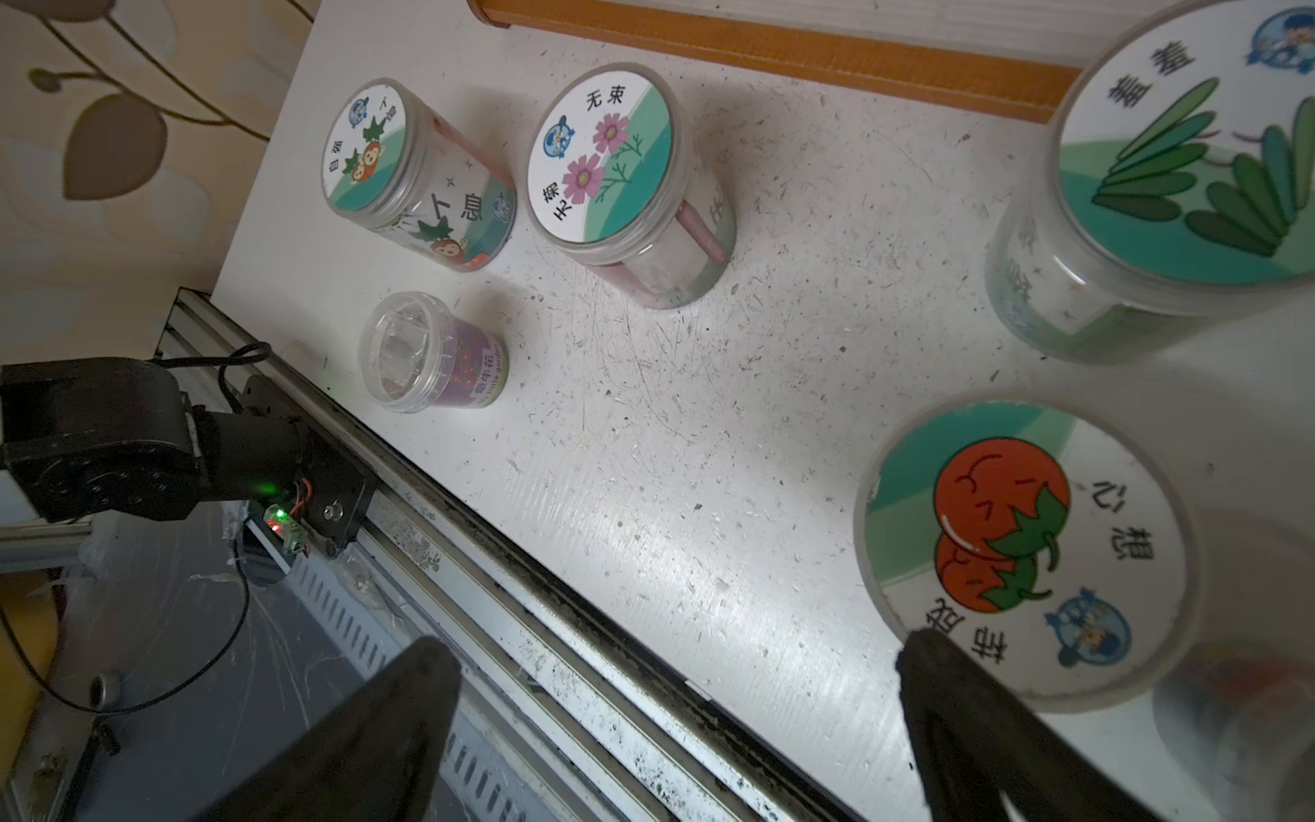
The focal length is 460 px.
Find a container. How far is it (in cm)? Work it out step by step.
Pixel: (627, 198)
Edges: (543, 233), (702, 157)
Size in pixels = √((702 − 543)² + (233 − 157)²) = 176 px
True size ≈ 7.9 cm
Depth = focal length × true size ÷ size in pixels = 460 × 7.9 ÷ 176 = 20.6 cm
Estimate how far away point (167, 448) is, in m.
0.287
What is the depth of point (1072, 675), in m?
0.121
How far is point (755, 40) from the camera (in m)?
0.267
